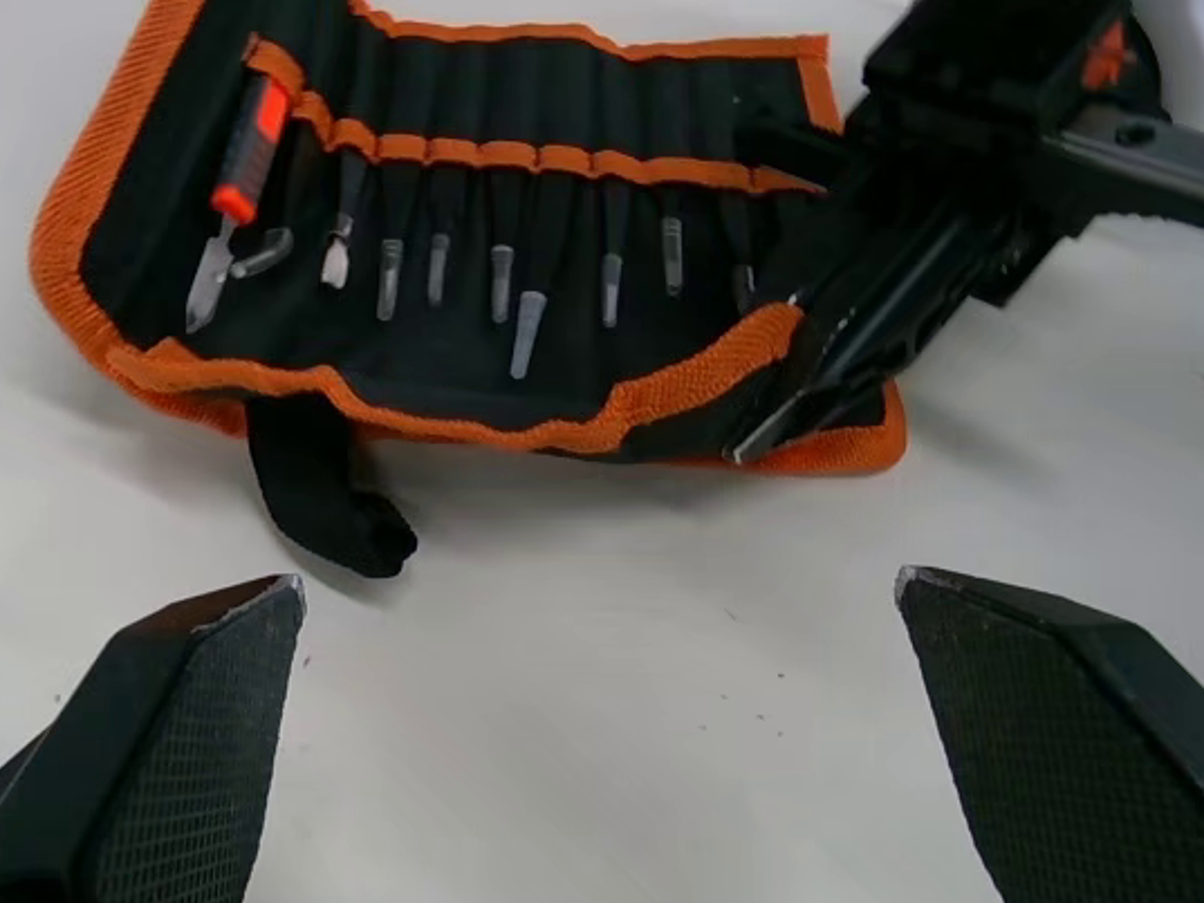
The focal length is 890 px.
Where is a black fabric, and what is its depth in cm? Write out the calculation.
Position in the image: (299, 438)
Endpoints: (273, 516), (352, 470)
Size in pixels = sqrt((352 - 273)^2 + (516 - 470)^2) = 91 px
Physical size ≈ 1.9 cm
Distance = focal length * physical size / size in pixels = 890 * 1.9 / 91 = 18.6 cm
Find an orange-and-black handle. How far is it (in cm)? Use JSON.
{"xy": [265, 101], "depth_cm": 21.5}
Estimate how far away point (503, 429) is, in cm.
16.5
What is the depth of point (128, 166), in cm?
18.7
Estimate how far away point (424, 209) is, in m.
0.23
